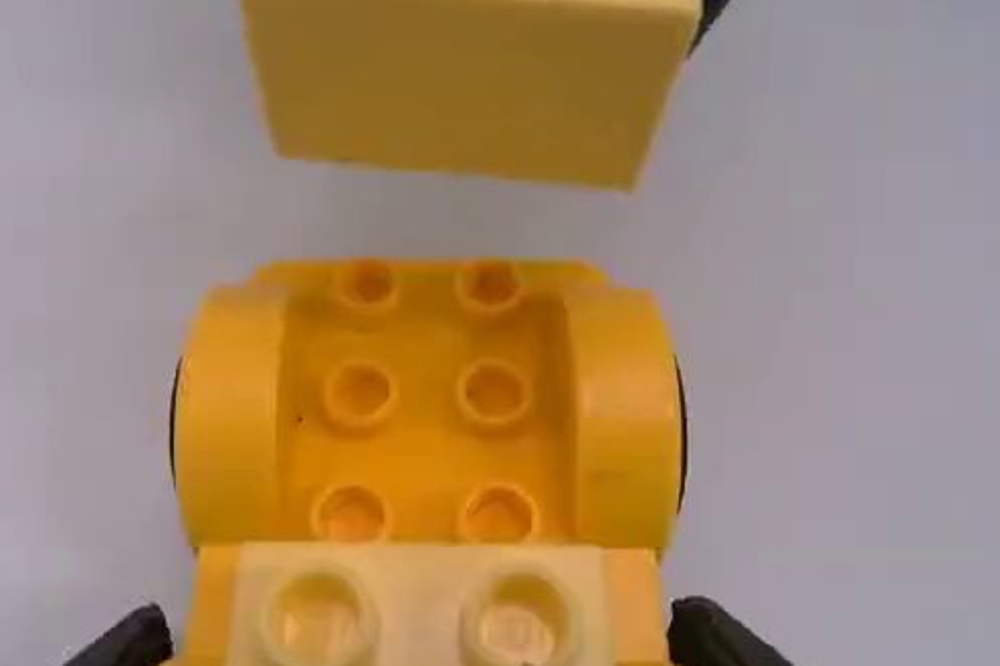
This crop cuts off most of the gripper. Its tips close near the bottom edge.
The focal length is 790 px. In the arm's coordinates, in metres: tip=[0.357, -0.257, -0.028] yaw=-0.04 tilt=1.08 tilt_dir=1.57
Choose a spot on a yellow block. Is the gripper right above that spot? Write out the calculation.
Yellow block: at (493, 21)
Where the gripper would land: (423, 646)
Offset right in the picture ≈ 0.009 m
Offset up in the picture ≈ 0.024 m
Picture right, in the arm's axes = (cos(yaw), sin(yaw)) = (cos(-0.04), sin(-0.04)) = (0.999, -0.040)
Picture up, in the arm's axes = (-sin(yaw), cos(yaw)) = (0.040, 0.999)
Move = offset right × picture right + offset up × picture up = 0.009 × (0.999, -0.040) + 0.024 × (0.040, 0.999) = (0.010, 0.024) m
Goal = tip + move = (0.357, -0.257) + (0.010, 0.024) = (0.367, -0.233) m
Distance to move = √(0.010² + 0.024²) = 0.026 m
Lined up (within 0.02 m)? 0.026 ≥ 0.02, so no
